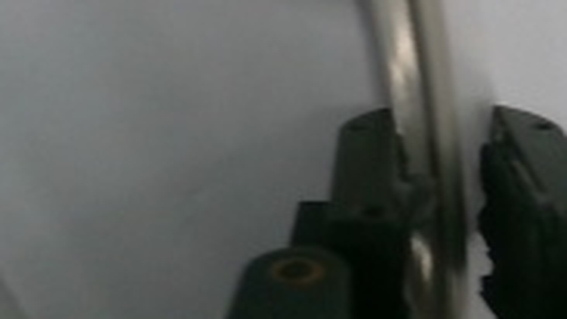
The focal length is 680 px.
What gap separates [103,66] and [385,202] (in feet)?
0.184

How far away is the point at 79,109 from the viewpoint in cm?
11.0

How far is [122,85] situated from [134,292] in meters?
0.034

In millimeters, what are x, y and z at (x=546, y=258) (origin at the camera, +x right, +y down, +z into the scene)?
(28, 11, 68)

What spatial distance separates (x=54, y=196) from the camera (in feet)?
0.373

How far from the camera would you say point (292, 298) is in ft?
0.215

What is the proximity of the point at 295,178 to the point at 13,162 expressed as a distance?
44 millimetres

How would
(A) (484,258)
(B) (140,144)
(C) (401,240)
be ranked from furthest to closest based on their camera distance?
(B) (140,144) > (A) (484,258) > (C) (401,240)

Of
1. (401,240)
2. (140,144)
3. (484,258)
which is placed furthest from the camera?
(140,144)

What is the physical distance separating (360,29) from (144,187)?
0.043m

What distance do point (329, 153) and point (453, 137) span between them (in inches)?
1.05

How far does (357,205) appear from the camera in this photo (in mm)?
72

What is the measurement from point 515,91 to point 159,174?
0.192ft

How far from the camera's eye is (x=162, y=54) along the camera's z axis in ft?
0.351

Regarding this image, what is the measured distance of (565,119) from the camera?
0.104m

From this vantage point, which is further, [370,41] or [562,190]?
[370,41]

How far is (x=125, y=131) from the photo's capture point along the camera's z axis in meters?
0.110

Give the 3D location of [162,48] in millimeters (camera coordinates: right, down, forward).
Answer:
(-18, -17, 107)

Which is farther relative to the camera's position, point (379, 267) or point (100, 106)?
point (100, 106)

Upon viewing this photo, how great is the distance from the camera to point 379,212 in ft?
0.235

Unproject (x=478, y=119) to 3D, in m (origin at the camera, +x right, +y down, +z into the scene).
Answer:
(0.030, -0.006, 0.100)

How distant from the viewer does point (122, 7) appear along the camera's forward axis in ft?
0.348
